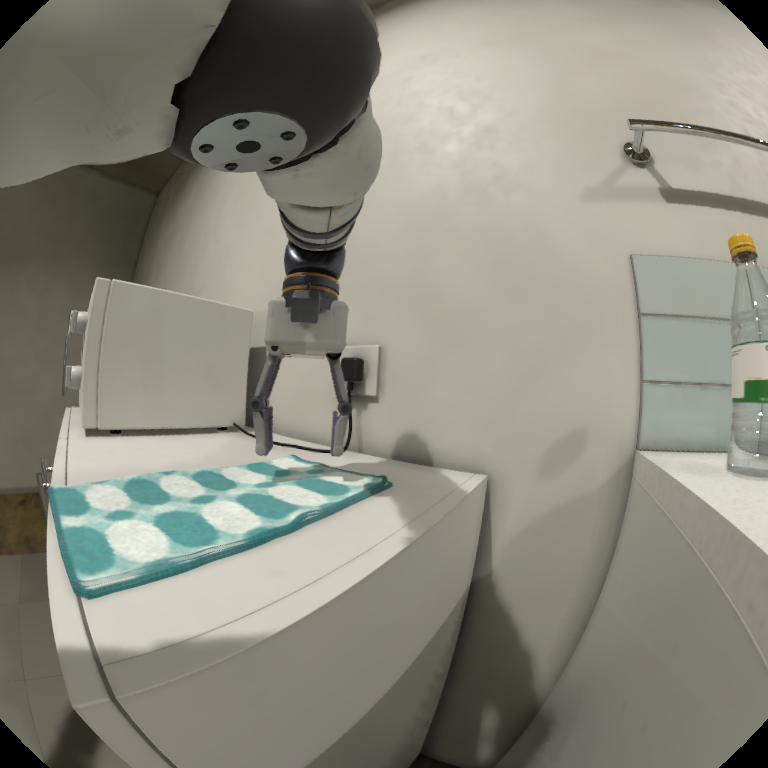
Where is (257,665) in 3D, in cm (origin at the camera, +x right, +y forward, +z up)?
(-5.5, 8.5, -12.2)

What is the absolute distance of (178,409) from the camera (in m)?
0.488

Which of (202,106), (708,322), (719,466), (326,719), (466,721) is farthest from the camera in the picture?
(466,721)

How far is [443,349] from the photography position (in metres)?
0.441

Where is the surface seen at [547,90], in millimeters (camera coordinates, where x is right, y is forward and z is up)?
(310, 328, 556)

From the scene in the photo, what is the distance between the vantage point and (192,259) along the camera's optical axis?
1038 millimetres

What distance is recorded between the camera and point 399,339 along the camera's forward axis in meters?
0.483

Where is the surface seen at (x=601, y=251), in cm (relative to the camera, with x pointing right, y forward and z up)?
(29.5, 31.6, 17.9)

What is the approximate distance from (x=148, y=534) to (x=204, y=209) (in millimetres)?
1425

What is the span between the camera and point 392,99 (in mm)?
522

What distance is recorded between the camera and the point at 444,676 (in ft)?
1.206

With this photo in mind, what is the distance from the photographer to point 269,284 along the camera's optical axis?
2.256 ft

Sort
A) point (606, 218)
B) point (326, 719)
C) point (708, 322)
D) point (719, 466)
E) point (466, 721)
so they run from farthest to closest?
point (466, 721)
point (606, 218)
point (708, 322)
point (719, 466)
point (326, 719)

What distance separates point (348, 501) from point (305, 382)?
366 mm

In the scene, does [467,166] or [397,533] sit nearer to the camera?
[397,533]

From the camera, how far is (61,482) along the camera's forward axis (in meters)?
0.168

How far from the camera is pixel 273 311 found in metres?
0.288

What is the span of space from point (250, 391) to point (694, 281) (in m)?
0.880

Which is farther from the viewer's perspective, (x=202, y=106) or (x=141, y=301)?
(x=141, y=301)

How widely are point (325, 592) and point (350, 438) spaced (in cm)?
35.9

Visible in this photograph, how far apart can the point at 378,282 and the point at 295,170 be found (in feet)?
1.374

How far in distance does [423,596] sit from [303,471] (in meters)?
0.199
